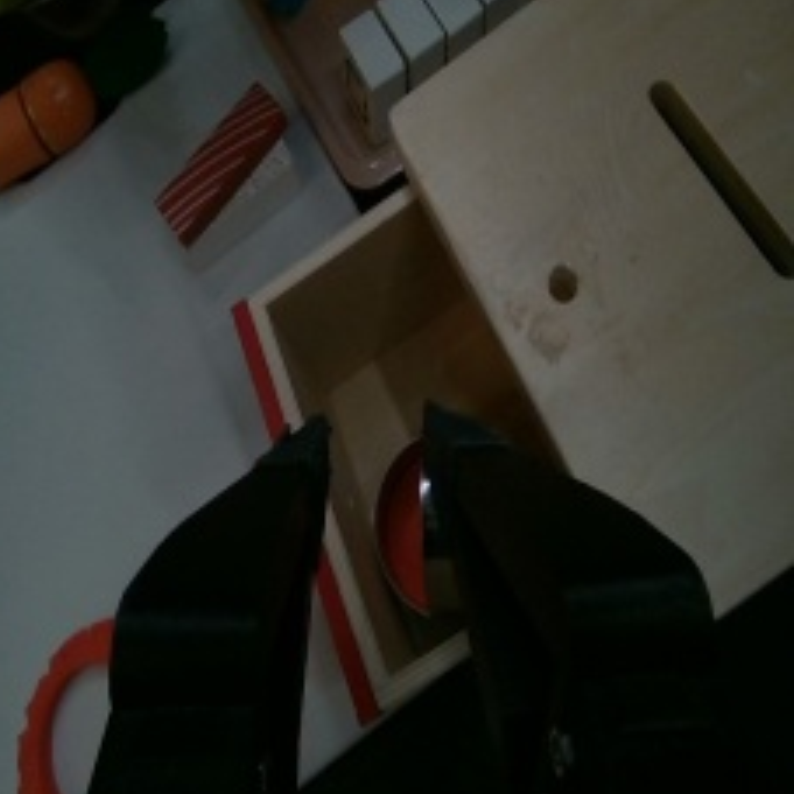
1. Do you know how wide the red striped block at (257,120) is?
Roughly 1.1in
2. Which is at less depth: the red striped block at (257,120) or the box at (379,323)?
The box
